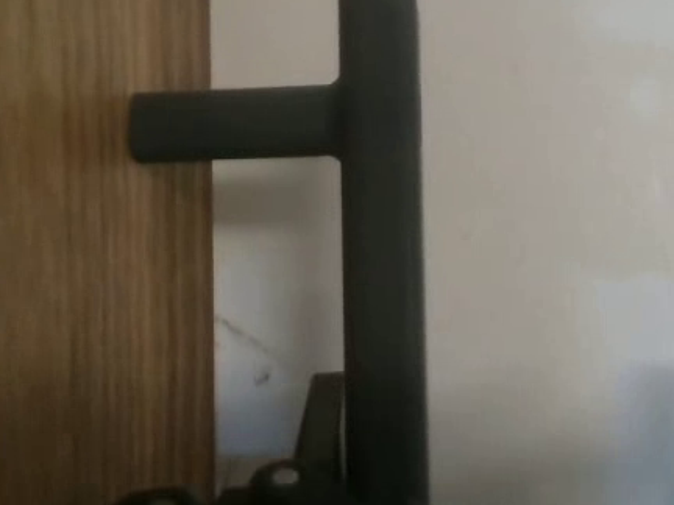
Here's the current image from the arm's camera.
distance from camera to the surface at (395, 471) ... 17.3 centimeters
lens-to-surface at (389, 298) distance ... 17.4 centimeters
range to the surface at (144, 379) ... 19.6 centimeters
